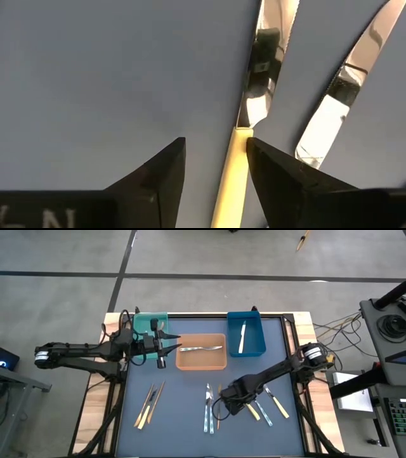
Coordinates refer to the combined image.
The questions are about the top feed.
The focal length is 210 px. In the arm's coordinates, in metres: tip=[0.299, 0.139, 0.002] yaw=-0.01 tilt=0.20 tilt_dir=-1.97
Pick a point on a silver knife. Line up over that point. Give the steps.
Silver knife: pixel (336, 102)
Going straight down, the gripper lands at: (221, 147)
Error right in the image ~ 0.051 m
Error up in the image ~ 0.029 m
Image right, in the arm's axes = (cos(yaw), sin(yaw)) = (cos(-0.01), sin(-0.01)) = (1.000, -0.010)
Image up, in the arm's axes = (-sin(yaw), cos(yaw)) = (0.010, 1.000)
Move = error right * image right + error up * image up = 0.051 * (1.000, -0.010) + 0.029 * (0.010, 1.000) = (0.051, 0.028) m
Target = tip + move = (0.299, 0.139) + (0.051, 0.028) = (0.350, 0.167) m
Distance to move = sqrt(0.051**2 + 0.028**2) = 0.058 m
Lined up already (within 0.02 m)? 0.058 >= 0.02, so no
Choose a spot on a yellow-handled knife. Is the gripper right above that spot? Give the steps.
Yellow-handled knife: pixel (231, 171)
Going straight down, the gripper lands at: (221, 147)
Error right in the image ~ 0.006 m
Error up in the image ~ -0.013 m
Image right, in the arm's axes = (cos(yaw), sin(yaw)) = (cos(-0.01), sin(-0.01)) = (1.000, -0.010)
Image up, in the arm's axes = (-sin(yaw), cos(yaw)) = (0.010, 1.000)
Move = error right * image right + error up * image up = 0.006 * (1.000, -0.010) + (-0.013) * (0.010, 1.000) = (0.006, -0.013) m
Target = tip + move = (0.299, 0.139) + (0.006, -0.013) = (0.305, 0.126) m
Distance to move = sqrt(0.006**2 + (-0.013)**2) = 0.014 m
Lined up (within 0.02 m)? 0.014 < 0.02, so yes
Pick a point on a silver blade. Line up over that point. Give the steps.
Silver blade: pixel (266, 58)
Going straight down, the gripper lands at: (221, 147)
Error right in the image ~ 0.016 m
Error up in the image ~ 0.048 m
Image right, in the arm's axes = (cos(yaw), sin(yaw)) = (cos(-0.01), sin(-0.01)) = (1.000, -0.010)
Image up, in the arm's axes = (-sin(yaw), cos(yaw)) = (0.010, 1.000)
Move = error right * image right + error up * image up = 0.016 * (1.000, -0.010) + 0.048 * (0.010, 1.000) = (0.016, 0.048) m
Target = tip + move = (0.299, 0.139) + (0.016, 0.048) = (0.315, 0.187) m
Distance to move = sqrt(0.016**2 + 0.048**2) = 0.051 m
Lined up already (within 0.02 m)? 0.051 >= 0.02, so no
